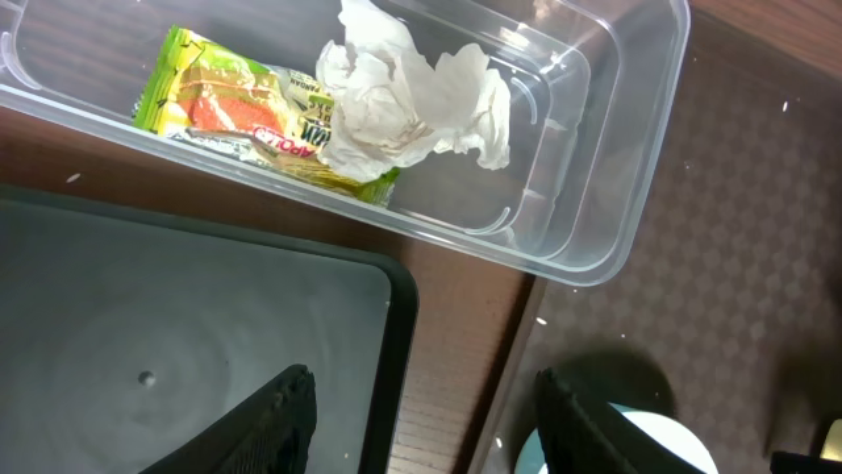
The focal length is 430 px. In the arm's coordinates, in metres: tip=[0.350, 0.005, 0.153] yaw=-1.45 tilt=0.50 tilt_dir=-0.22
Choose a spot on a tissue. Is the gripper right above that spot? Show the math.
Tissue: at (416, 109)
Going straight down, the gripper lands at: (372, 297)
Offset right in the picture ≈ 0.014 m
Offset up in the picture ≈ 0.093 m
Picture right, in the arm's axes = (cos(yaw), sin(yaw)) = (cos(-1.45), sin(-1.45)) = (0.121, -0.993)
Picture up, in the arm's axes = (-sin(yaw), cos(yaw)) = (0.993, 0.121)
Move = offset right · picture right + offset up · picture up = 0.014 · (0.121, -0.993) + 0.093 · (0.993, 0.121) = (0.094, -0.003) m
Target = tip + move = (0.350, 0.005) + (0.094, -0.003) = (0.444, 0.002) m
Length of the move = √(0.094² + (-0.003)²) = 0.094 m
Lined up (within 0.02 m)? 0.094 ≥ 0.02, so no
